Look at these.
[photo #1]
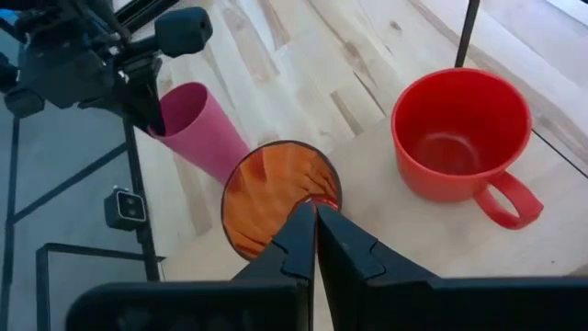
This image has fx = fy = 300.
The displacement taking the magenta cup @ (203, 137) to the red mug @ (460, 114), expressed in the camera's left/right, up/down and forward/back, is 239 mm to the right, 14 mm up and 65 mm back.
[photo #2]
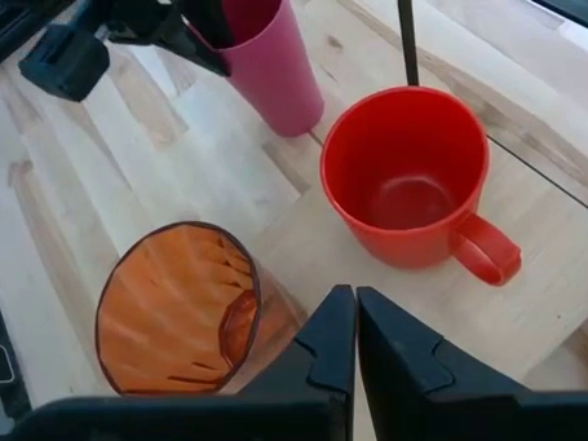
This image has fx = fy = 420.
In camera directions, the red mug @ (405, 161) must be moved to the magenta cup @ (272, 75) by 95 mm to the left, 71 mm up and 35 mm forward.
